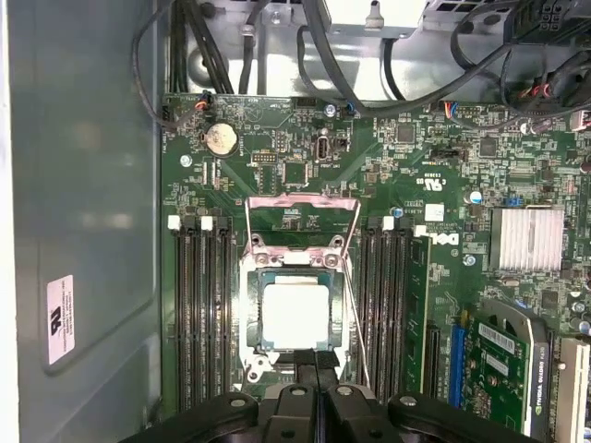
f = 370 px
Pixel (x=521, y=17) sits 189 mm from the camera.
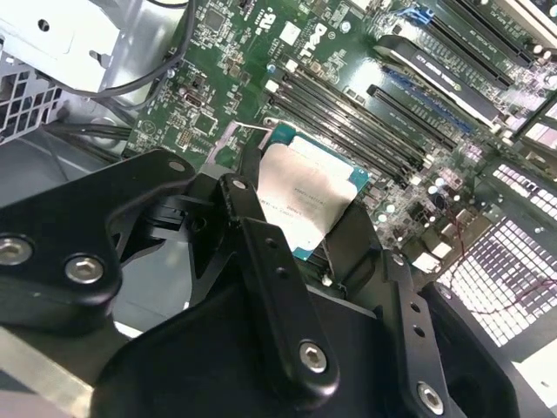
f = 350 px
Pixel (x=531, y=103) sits 287 mm from the camera.
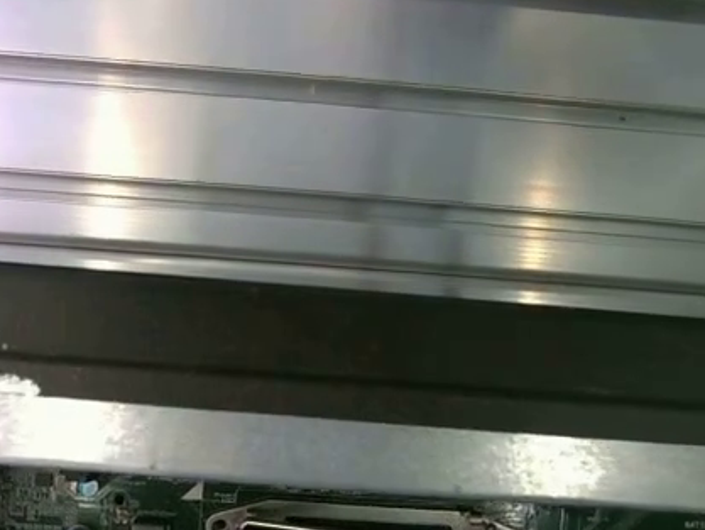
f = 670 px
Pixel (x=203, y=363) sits 61 mm from the camera.
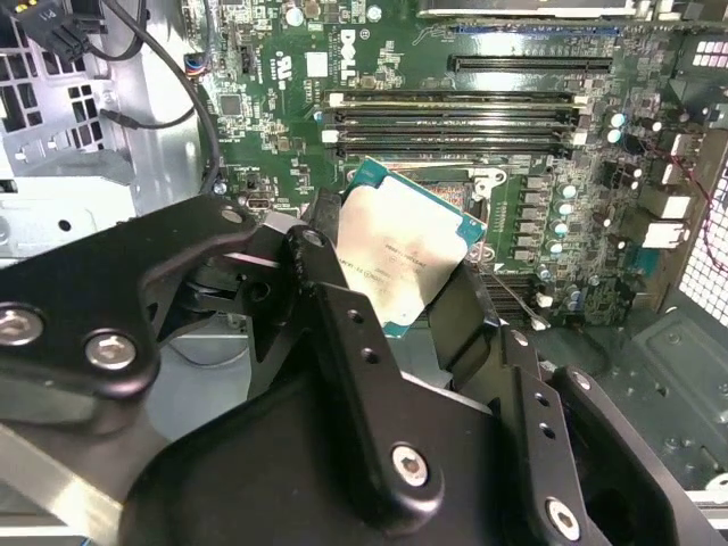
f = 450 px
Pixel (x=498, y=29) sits 253 mm from the camera.
